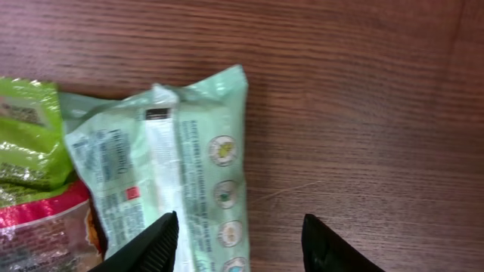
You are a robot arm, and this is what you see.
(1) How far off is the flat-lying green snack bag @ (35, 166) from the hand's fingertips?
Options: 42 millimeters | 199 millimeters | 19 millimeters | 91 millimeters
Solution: 91 millimeters
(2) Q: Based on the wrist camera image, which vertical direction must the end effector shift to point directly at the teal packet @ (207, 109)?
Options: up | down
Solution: up
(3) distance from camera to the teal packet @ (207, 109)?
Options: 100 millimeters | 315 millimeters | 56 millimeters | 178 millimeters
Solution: 100 millimeters
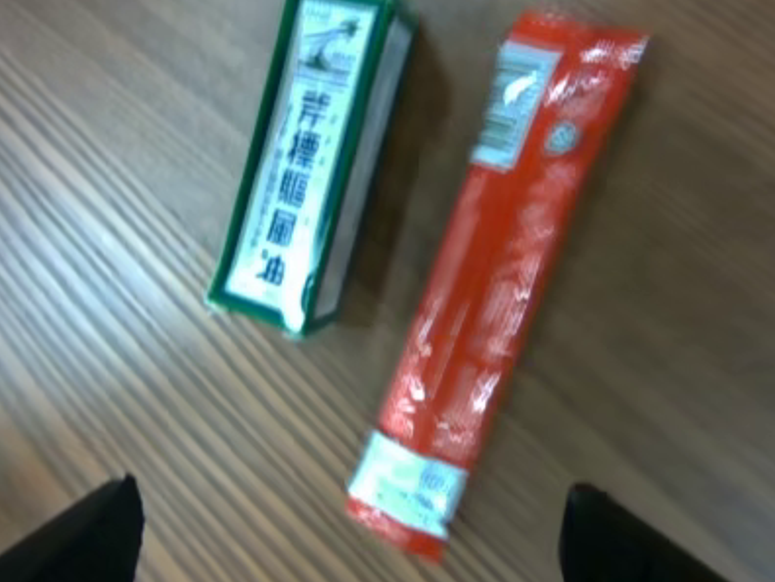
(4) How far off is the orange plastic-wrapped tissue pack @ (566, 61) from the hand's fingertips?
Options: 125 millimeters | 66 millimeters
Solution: 125 millimeters
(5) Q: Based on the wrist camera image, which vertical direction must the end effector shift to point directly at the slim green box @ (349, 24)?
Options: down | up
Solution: up
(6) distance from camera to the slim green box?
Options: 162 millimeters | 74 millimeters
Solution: 162 millimeters
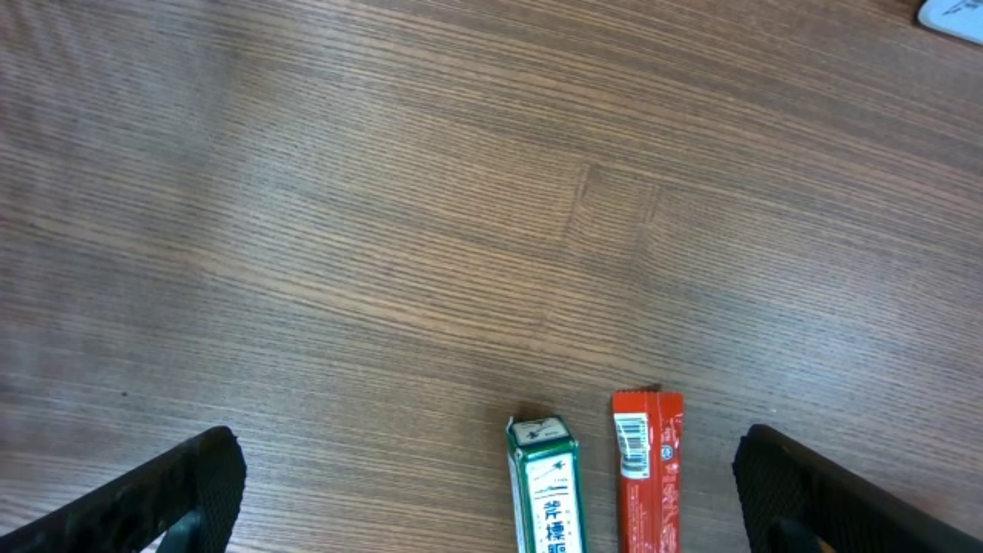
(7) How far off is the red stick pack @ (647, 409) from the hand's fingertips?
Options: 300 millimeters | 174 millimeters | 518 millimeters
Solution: 174 millimeters
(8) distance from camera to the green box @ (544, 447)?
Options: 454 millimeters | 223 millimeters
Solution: 223 millimeters
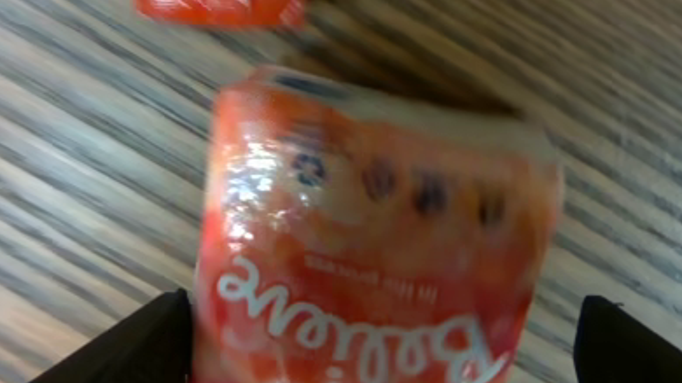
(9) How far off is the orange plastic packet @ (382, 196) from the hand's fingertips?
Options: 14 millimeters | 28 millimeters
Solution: 28 millimeters
